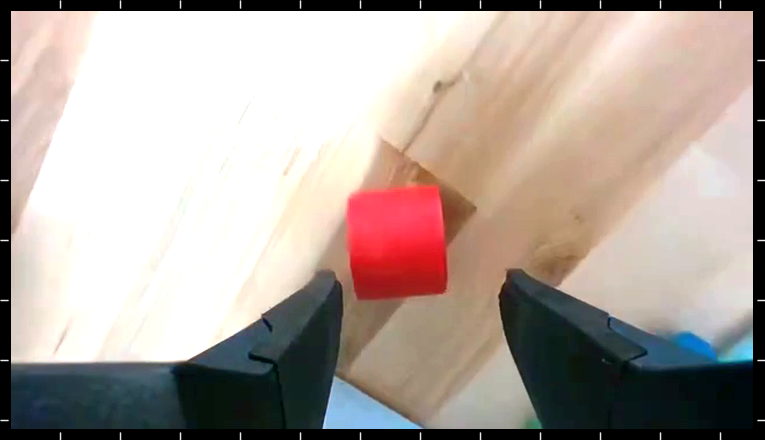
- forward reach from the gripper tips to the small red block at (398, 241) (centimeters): 0.8
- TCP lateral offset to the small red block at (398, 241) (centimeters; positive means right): -0.7
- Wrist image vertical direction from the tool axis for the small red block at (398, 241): up
